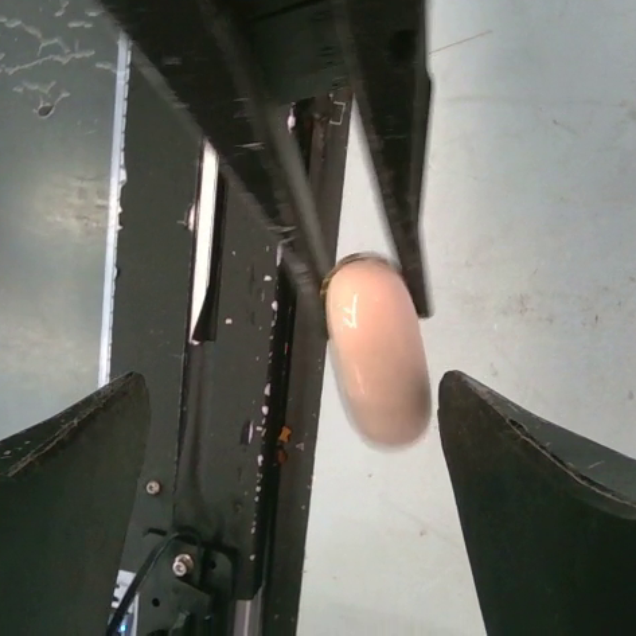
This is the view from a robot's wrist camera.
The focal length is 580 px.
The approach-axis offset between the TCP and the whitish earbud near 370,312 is 0.013 metres.
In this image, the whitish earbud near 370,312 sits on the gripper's right.
